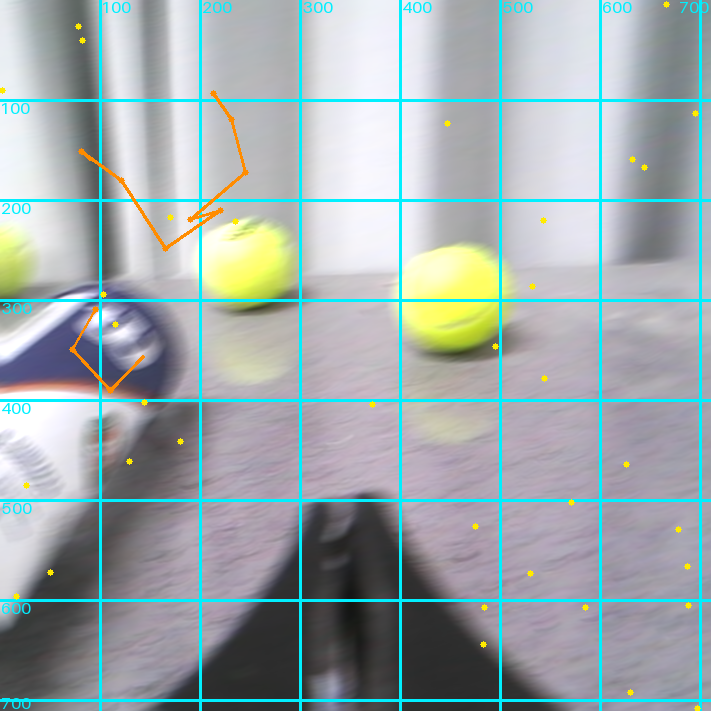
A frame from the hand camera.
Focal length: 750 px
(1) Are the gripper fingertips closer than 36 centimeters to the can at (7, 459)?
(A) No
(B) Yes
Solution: (B) Yes
